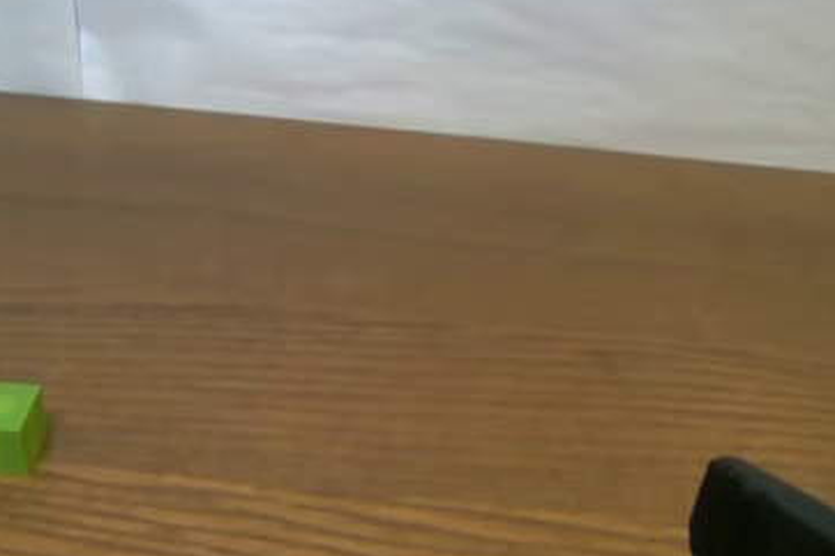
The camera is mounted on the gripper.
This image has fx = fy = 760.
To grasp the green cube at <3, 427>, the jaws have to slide left.
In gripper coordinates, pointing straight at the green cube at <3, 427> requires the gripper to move down.
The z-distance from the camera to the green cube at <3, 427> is 0.30 metres.
